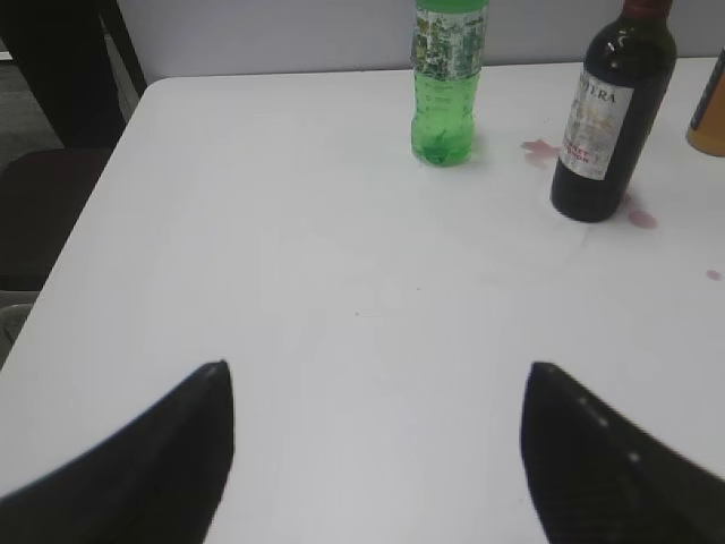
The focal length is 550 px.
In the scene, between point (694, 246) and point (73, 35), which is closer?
point (694, 246)

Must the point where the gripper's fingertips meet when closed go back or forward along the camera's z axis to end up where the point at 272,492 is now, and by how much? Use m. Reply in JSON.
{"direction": "forward", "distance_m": 0.241}

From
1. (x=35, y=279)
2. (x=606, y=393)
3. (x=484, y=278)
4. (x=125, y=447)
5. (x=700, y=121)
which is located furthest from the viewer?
(x=35, y=279)

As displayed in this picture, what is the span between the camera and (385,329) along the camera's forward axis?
44.4 cm

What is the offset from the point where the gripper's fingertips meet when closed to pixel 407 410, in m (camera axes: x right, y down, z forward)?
(0.027, 0.077, 0.275)

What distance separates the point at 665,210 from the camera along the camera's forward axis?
525mm

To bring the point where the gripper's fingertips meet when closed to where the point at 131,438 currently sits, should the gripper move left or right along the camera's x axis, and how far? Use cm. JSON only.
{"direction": "left", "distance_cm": 3.8}

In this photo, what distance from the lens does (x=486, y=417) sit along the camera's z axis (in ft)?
1.277

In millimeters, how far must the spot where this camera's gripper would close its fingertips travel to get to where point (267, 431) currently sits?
292

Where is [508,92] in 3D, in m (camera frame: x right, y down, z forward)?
(0.172, -0.198, 0.675)

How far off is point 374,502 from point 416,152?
0.360 meters

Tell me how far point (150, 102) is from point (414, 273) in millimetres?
428

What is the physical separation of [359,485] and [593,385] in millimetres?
181

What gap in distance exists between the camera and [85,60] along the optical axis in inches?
45.05

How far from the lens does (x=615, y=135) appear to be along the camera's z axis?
0.447 meters

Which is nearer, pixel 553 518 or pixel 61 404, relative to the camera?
pixel 553 518

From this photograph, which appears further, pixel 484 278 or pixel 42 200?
pixel 42 200

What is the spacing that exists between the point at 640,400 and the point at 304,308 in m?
0.260

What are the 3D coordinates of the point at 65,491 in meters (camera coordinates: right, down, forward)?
(-0.039, 0.030, 0.072)

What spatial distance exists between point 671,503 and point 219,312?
0.426 meters

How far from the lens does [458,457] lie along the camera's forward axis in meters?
0.371

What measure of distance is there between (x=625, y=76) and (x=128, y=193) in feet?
1.542

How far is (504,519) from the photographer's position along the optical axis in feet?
1.126

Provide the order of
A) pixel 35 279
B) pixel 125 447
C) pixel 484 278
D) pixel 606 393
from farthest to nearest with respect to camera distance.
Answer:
1. pixel 35 279
2. pixel 484 278
3. pixel 606 393
4. pixel 125 447

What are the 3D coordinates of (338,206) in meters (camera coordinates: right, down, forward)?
(-0.028, -0.049, 0.548)

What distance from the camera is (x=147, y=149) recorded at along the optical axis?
0.628 m

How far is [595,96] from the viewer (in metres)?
0.436
